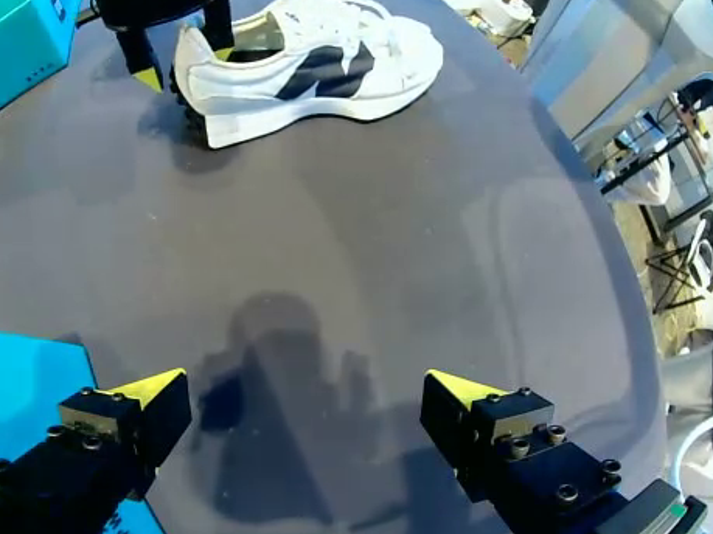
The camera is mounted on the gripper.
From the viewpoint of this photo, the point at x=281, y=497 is 8 inches away.
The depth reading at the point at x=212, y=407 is 9 inches.
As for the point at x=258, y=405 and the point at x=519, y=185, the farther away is the point at x=519, y=185.
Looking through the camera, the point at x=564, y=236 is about 13 inches away.
